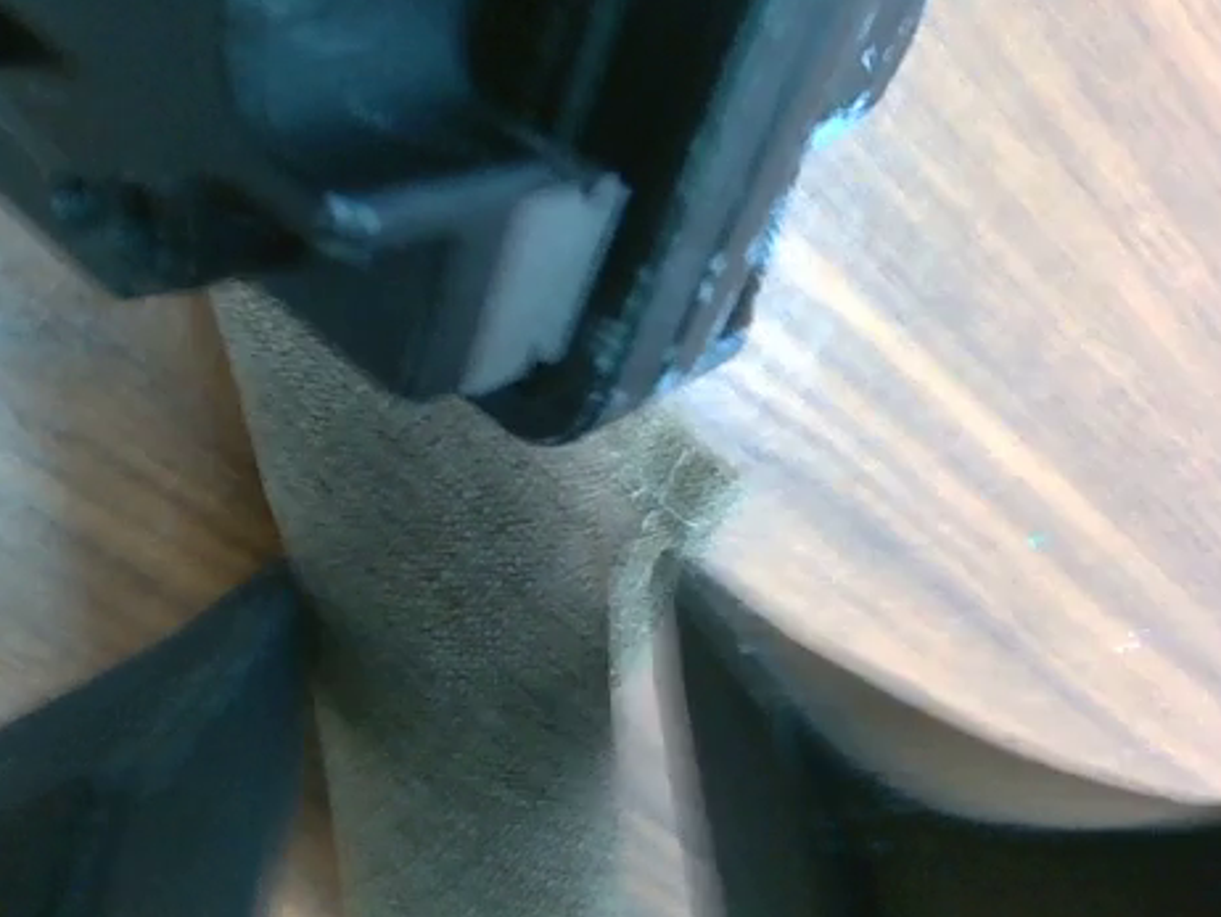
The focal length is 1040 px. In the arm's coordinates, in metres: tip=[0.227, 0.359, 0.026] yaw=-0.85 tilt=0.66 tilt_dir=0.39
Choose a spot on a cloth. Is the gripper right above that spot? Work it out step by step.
Cloth: at (477, 566)
Spot straight below the gripper: (484, 577)
Gap right in the image ≈ -0.002 m
Gap up in the image ≈ 0.003 m
Image right, in the arm's axes = (cos(yaw), sin(yaw)) = (cos(-0.85), sin(-0.85)) = (0.660, -0.751)
Image up, in the arm's axes = (-sin(yaw), cos(yaw)) = (0.751, 0.660)
Move = gap right × image right + gap up × image up = -0.002 × (0.660, -0.751) + 0.003 × (0.751, 0.660) = (0.001, 0.003) m
Target = tip + move = (0.227, 0.359) + (0.001, 0.003) = (0.228, 0.362) m
Distance to move = √(0.001² + 0.003²) = 0.003 m
Lined up (within 0.02 m)? 0.003 < 0.02, so yes
